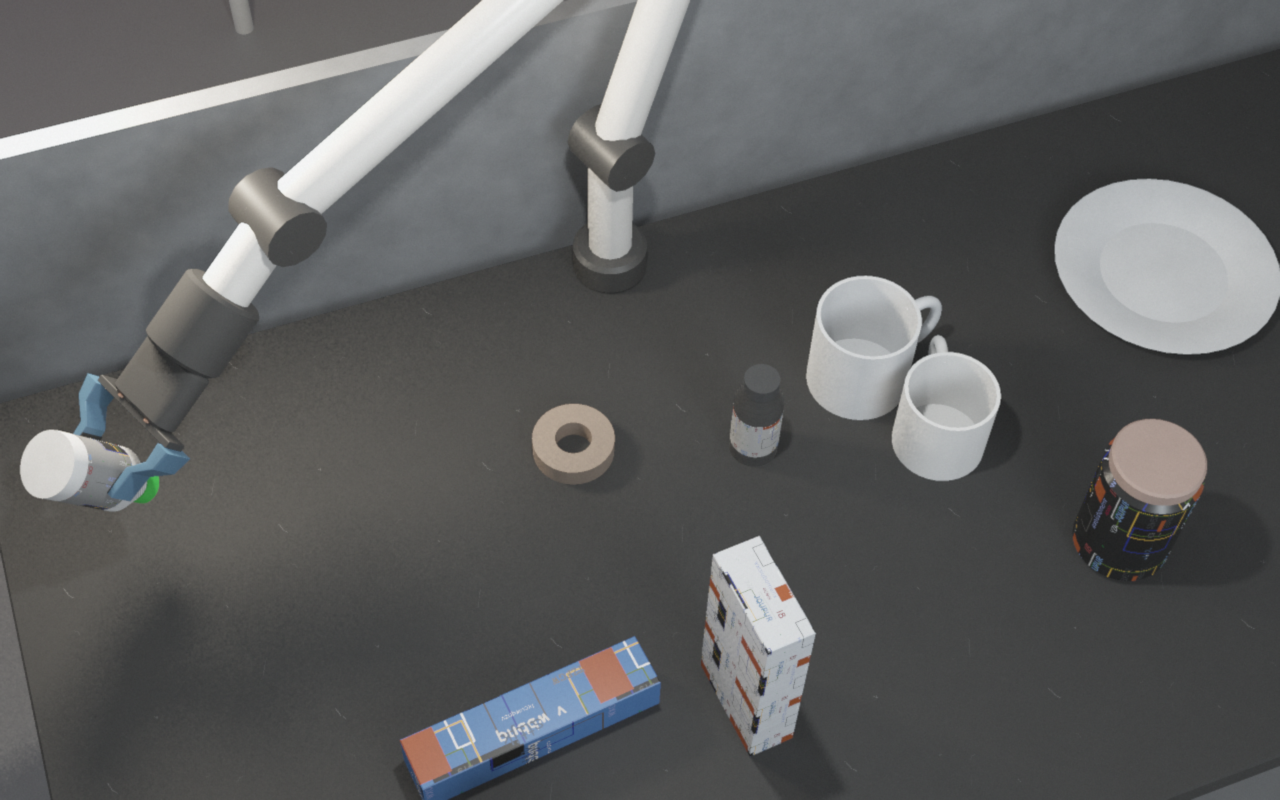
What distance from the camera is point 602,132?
1514 millimetres

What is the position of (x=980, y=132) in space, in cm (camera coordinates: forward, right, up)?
(178.1, 33.9, 26.6)

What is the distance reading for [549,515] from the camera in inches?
59.76

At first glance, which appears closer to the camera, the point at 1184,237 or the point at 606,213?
the point at 606,213

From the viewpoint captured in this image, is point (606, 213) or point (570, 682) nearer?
point (570, 682)

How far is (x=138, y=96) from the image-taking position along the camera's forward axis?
8.741 feet

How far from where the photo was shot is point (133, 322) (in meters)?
1.575

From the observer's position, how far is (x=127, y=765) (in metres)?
1.382

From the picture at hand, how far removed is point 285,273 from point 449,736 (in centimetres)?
47.1

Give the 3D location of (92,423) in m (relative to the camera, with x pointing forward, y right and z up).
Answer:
(1.390, -0.425, -0.018)

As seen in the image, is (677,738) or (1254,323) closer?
(677,738)

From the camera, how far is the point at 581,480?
1.532m

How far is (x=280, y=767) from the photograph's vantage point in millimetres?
1384

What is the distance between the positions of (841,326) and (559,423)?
10.70 inches

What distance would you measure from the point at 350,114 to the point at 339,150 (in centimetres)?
14.4

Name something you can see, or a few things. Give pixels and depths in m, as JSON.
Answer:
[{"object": "box", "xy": [755, 645], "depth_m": 1.273}, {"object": "jar", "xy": [1140, 499], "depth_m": 1.396}]

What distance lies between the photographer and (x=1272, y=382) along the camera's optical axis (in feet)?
5.296

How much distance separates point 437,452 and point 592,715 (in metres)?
0.298
